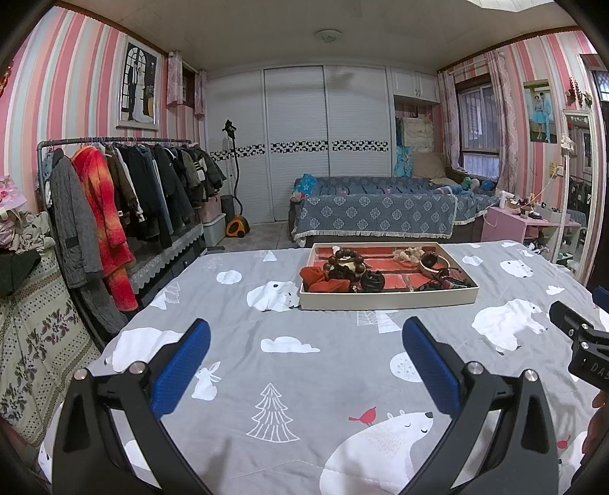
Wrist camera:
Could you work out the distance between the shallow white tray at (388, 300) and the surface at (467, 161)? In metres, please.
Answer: 3.780 metres
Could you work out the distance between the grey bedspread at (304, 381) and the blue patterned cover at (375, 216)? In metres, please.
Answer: 1.560 metres
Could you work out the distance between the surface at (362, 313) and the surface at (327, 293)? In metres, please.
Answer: 0.068 metres
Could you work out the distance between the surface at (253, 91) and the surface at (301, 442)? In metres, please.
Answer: 3.929 metres
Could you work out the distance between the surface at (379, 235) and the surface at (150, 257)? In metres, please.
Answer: 1.815 metres
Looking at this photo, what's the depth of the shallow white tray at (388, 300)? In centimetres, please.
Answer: 36.5 centimetres
